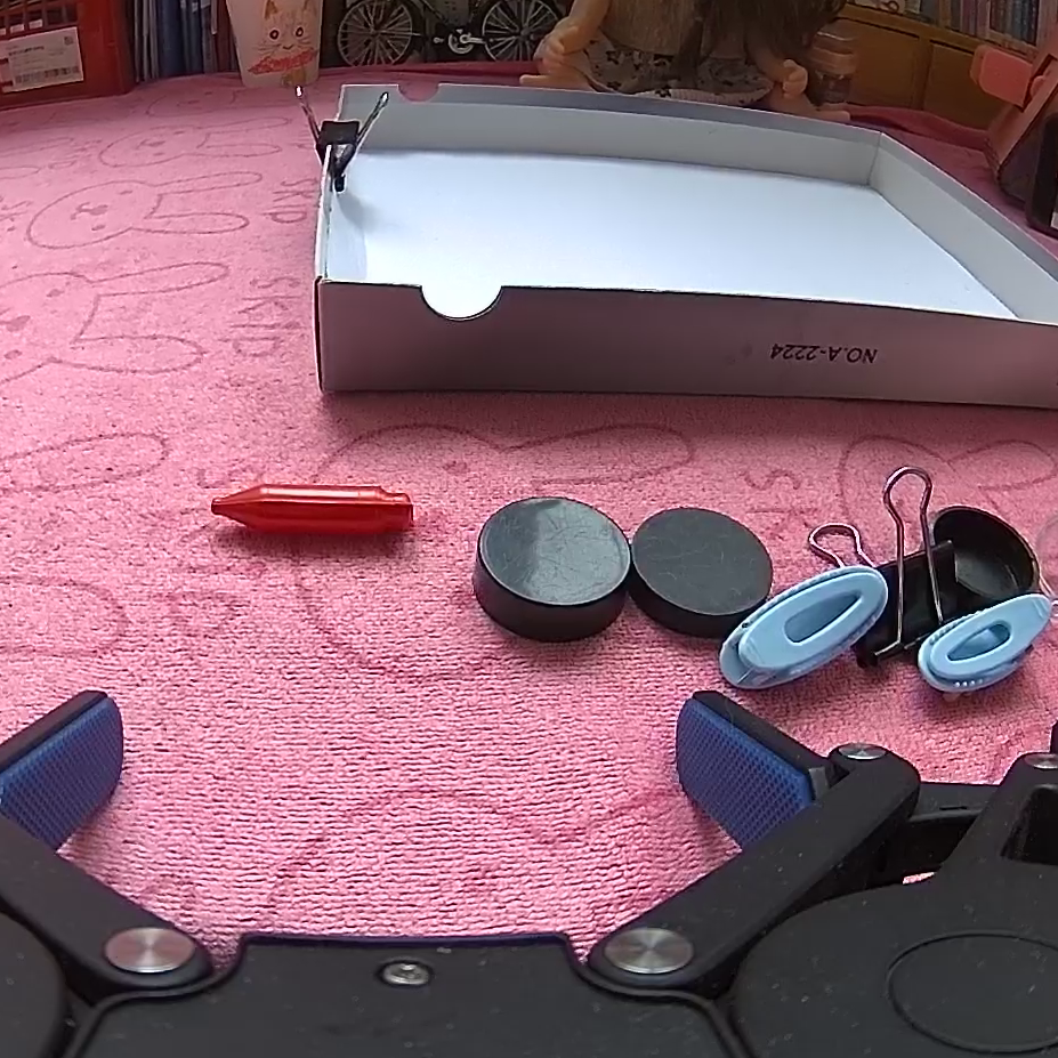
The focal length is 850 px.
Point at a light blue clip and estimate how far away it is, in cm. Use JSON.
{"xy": [824, 615], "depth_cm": 16.2}
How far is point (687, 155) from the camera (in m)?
0.409
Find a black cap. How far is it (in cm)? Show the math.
Position in the image: (552, 564)
Opposite edges: (476, 556), (626, 581)
Apparent size = sqrt((626 - 476)^2 + (581 - 556)^2) = 152 px
True size ≈ 3.2 cm
Depth = focal length * true size / apparent size = 850 * 3.2 / 152 = 17.9 cm
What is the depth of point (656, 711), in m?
0.161
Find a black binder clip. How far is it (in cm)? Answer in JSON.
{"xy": [337, 142], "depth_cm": 30.8}
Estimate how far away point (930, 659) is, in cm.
15.7
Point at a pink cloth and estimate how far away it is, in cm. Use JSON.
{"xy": [57, 337], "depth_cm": 27.1}
